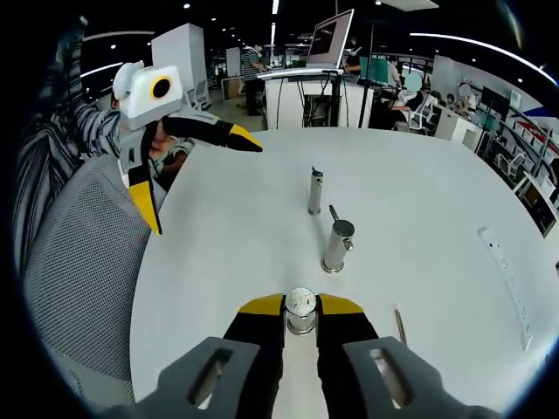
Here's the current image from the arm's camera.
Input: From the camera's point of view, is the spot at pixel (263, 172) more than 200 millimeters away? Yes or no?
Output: Yes
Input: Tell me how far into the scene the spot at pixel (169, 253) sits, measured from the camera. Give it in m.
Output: Roughly 0.205 meters
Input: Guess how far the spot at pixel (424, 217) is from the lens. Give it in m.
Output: Roughly 0.244 meters
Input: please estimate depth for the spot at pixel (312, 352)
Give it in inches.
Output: Roughly 5.2 inches
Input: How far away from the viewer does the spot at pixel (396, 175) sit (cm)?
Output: Roughly 32.3 centimeters
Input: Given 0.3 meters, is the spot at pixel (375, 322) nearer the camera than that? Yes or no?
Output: Yes
